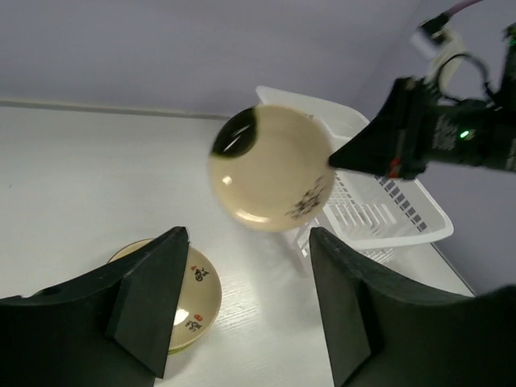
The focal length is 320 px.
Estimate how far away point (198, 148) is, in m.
0.71
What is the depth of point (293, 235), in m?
0.63
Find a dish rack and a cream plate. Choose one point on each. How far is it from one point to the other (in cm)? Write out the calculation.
Dish rack: pixel (384, 217), depth ≈ 70.4 cm
Cream plate: pixel (271, 173), depth ≈ 38.6 cm
Difference across the image ≈ 27.3 cm
Depth difference = 70.4 − 38.6 = 31.8 cm
Distance = √(difference across the image² + depth difference²) = √(27.3² + 31.8²) = 41.9 cm
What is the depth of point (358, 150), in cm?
34.7
